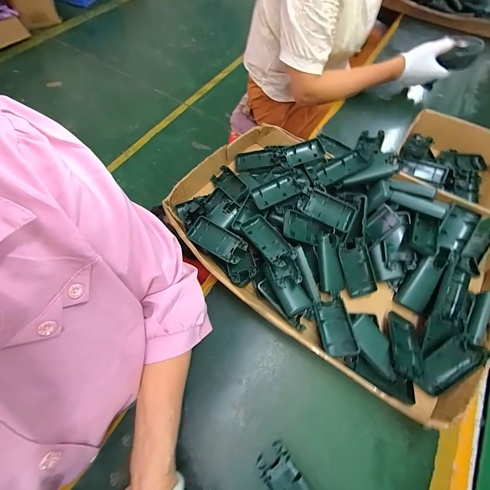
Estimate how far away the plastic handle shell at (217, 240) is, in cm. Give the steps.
Edge pixels: (189, 229), (240, 258)
Actual size ≈ 9.5 cm
Apparent size = sqrt((240 - 189)^2 + (258 - 229)^2) = 59 px
Focal length ≈ 250 px
Depth = focal length * actual size / apparent size = 250 * 9.5 / 59 = 40.3 cm
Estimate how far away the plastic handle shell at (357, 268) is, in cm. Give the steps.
Edge pixels: (344, 242), (358, 297)
Actual size ≈ 9.2 cm
Apparent size = sqrt((358 - 344)^2 + (297 - 242)^2) = 57 px
Depth = focal length * actual size / apparent size = 250 * 9.2 / 57 = 40.4 cm
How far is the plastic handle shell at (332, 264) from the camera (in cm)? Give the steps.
Edge pixels: (326, 234), (333, 295)
Actual size ≈ 10.0 cm
Apparent size = sqrt((333 - 326)^2 + (295 - 234)^2) = 61 px
Depth = focal length * actual size / apparent size = 250 * 10.0 / 61 = 41.0 cm
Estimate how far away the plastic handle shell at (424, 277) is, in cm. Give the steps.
Edge pixels: (441, 248), (406, 308)
Actual size ≈ 11.0 cm
Apparent size = sqrt((441 - 406)^2 + (308 - 248)^2) = 69 px
Depth = focal length * actual size / apparent size = 250 * 11.0 / 69 = 39.9 cm
